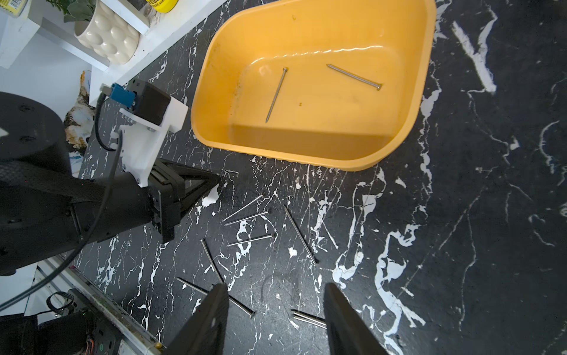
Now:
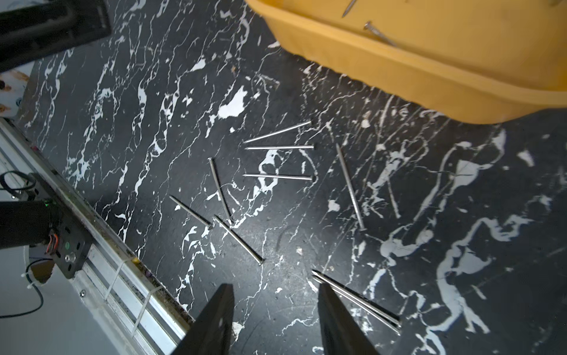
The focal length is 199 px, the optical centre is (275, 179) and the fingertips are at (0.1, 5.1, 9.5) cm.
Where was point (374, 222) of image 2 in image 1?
[323, 256]
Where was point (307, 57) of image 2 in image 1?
[250, 153]
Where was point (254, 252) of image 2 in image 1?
[246, 308]
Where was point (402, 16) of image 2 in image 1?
[301, 114]
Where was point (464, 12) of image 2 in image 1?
[335, 104]
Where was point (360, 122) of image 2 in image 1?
[294, 185]
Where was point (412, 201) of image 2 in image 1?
[342, 232]
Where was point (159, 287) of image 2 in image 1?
out of view
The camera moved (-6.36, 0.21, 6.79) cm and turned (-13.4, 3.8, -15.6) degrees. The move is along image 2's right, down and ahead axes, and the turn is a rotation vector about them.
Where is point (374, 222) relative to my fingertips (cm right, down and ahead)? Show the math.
Match in image 1: (323, 256)
Lens distortion: small
Without the rotation = (323, 256) rotated by (13.4, -3.8, 15.6) degrees = (292, 213)
Parallax in x = 292 − 374 = -82 px
Pixels from centre = 292 − 275 = 17 px
Depth = (focal length × move right − pixels from centre × move ahead) ÷ parallax = (199 × (-6.36) − 17 × 6.79) ÷ (-82) = (-1265.64 − 115.43) ÷ (-82) = -1381.07 ÷ (-82) = 16.8 cm
Right of the camera ≈ 8.4 cm
Down from the camera ≈ 3.4 cm
From the fingertips = (right, down, depth) − fingertips = (8.4, 3.4, 16.8) − (0.1, 5.1, 9.5) = (8.3, -1.7, 7.3) cm
Between the fingers? no
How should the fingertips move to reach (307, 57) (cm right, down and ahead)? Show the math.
Match in image 1: (250, 153)
Lens distortion: small
Without the rotation = (250, 153) rotated by (13.4, -3.8, 15.6) degrees = (250, 95)
Parallax in x = 250 − 307 = -57 px
Pixels from centre = 250 − 275 = -25 px
Depth = (focal length × move right − pixels from centre × move ahead) ÷ parallax = (199 × (-6.36) − (-25) × 6.79) ÷ (-57) = (-1265.64 − (-169.75)) ÷ (-57) = -1095.89 ÷ (-57) = 19.2 cm
Right of the camera ≈ 3.1 cm
Down from the camera ≈ -11.0 cm
From the fingertips = (right, down, depth) − fingertips = (3.1, -11.0, 19.2) − (0.1, 5.1, 9.5) = (3.0, -16.1, 9.7) cm
Between the fingers? no
